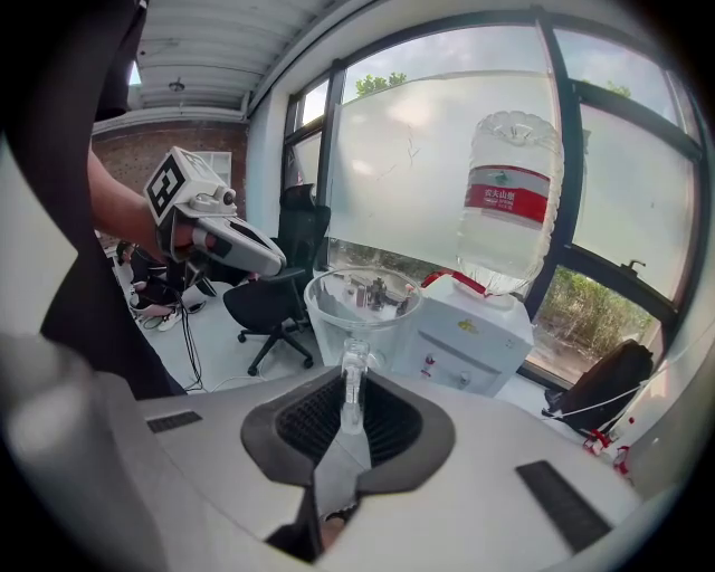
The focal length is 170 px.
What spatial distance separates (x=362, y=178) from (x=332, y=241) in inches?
26.68

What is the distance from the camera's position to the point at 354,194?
1.324 metres

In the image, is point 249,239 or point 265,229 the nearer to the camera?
point 249,239

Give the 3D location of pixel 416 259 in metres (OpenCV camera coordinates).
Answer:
(0.400, -0.159, 1.113)

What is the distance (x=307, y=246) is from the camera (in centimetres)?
105.0

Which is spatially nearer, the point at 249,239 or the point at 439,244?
the point at 249,239

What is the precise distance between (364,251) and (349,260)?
21.8 cm

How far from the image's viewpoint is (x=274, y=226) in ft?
7.137

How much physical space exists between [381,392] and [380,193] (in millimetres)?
1310

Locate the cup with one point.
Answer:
(361,308)

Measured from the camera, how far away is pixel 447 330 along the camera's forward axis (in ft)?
1.260

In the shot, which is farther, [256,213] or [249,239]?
[256,213]

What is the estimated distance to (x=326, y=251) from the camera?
1.733 m

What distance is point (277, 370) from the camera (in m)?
1.024

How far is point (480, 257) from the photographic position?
0.344 metres

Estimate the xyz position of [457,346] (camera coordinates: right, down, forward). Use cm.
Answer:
(25.1, 16.1, 37.3)

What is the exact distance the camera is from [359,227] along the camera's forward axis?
1.376 meters

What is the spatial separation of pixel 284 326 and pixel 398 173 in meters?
1.408
